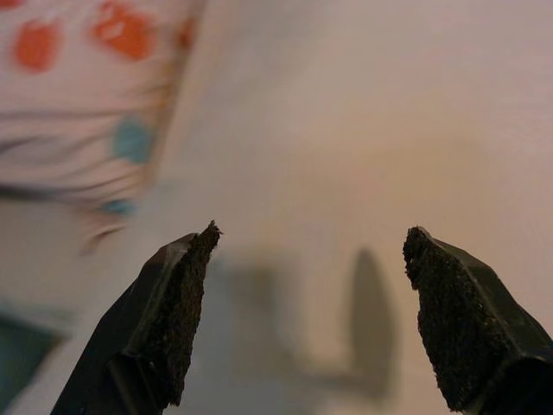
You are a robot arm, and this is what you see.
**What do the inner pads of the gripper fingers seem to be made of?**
They seem to be a dark, rough, foam-like or rubbery material.

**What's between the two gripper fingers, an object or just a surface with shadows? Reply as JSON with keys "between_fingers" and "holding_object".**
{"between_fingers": "pale surface with shadows", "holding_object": false}

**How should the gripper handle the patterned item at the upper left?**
It looks like soft fabric, so pinch a fold gently and lift slowly to avoid snagging it.

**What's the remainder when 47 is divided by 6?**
The remainder is 5, since 6 times 7 is 42.

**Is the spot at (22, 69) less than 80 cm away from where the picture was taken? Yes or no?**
yes

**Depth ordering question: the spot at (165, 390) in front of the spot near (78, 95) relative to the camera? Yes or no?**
yes

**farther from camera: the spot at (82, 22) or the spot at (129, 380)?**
spot at (82, 22)

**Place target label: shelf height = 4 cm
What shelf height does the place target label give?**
The label gives a shelf height of 4 cm.

